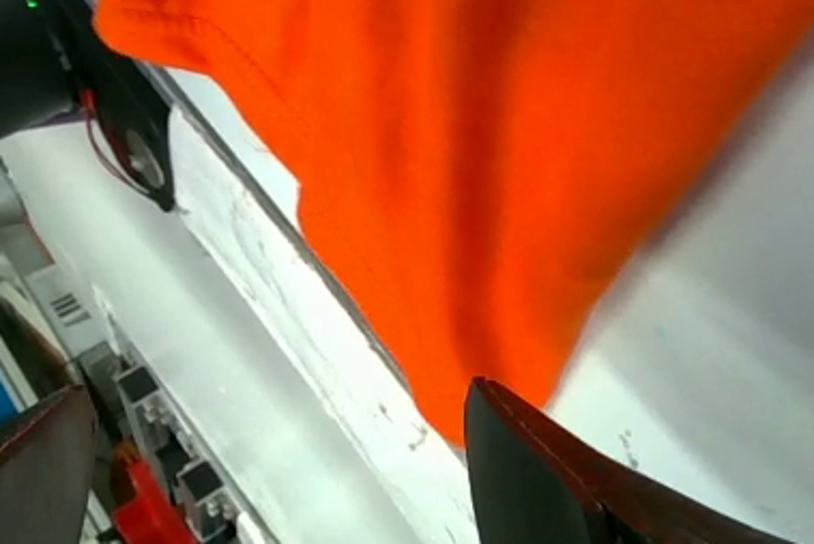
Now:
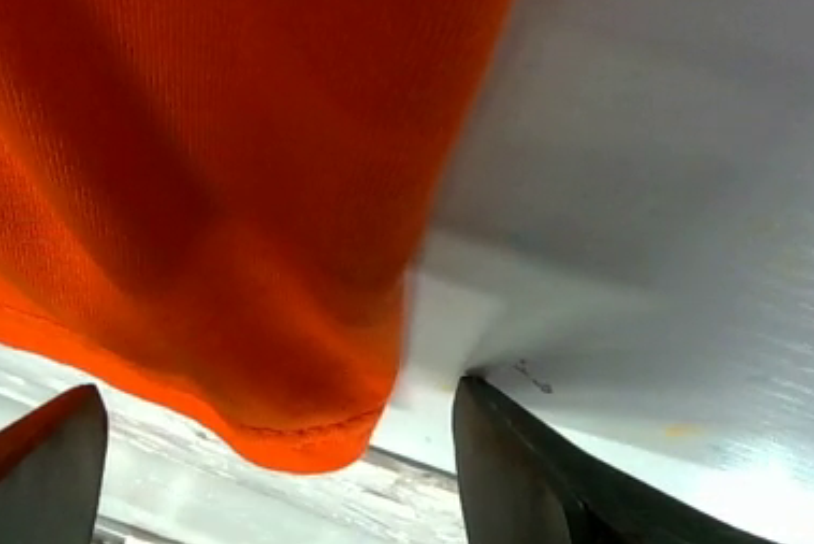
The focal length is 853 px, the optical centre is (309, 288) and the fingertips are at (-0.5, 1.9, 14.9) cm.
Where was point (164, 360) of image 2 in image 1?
[413, 310]
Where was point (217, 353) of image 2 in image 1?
[443, 316]
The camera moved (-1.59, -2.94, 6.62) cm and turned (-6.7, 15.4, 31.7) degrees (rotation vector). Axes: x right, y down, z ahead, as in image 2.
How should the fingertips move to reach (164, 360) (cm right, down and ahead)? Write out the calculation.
In image 1: (413, 310)
Lens distortion: small
With the camera's turn undone = (413, 310) rotated by (6.7, -15.4, -31.7) degrees = (162, 218)
Parallax in y = 218 - 360 = -142 px
Pixels from centre = 218 - 288 = -70 px
Depth = (focal length × move down - pixels from centre × move ahead) / parallax = (853 × (-2.94) - (-70) × 6.62) / (-142) = (-2507.82 - (-463.4)) / (-142) = -2044.42 / (-142) = 14.4 cm
Right of the camera = (x - centre x) × depth / focal length = (164 - 309) × 14.4 / 853 = -2.4 cm
Down from the camera = (y - centre y) × depth / focal length = (360 - 288) × 14.4 / 853 = 1.2 cm
Offset = (right, down, depth) - fingertips = (-2.4, 1.2, 14.4) - (-0.5, 1.9, 14.9) = (-1.9, -0.7, -0.5) cm
Would closing now pinch that exact spot? yes
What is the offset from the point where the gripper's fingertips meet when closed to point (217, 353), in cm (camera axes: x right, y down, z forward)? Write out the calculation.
In image 1: (443, 316)
Lens distortion: small
With the camera's turn undone = (443, 316) rotated by (6.7, -15.4, -31.7) degrees = (191, 208)
Parallax in y = 208 - 353 = -145 px
Pixels from centre = 208 - 288 = -80 px
Depth = (focal length × move down - pixels from centre × move ahead) / parallax = (853 × (-2.94) - (-80) × 6.62) / (-145) = (-2507.82 - (-529.6)) / (-145) = -1978.22 / (-145) = 13.6 cm
Right of the camera = (x - centre x) × depth / focal length = (217 - 309) × 13.6 / 853 = -1.5 cm
Down from the camera = (y - centre y) × depth / focal length = (353 - 288) × 13.6 / 853 = 1.0 cm
Offset = (right, down, depth) - fingertips = (-1.5, 1.0, 13.6) - (-0.5, 1.9, 14.9) = (-1.0, -0.9, -1.3) cm
Would closing now pinch that exact spot? maybe
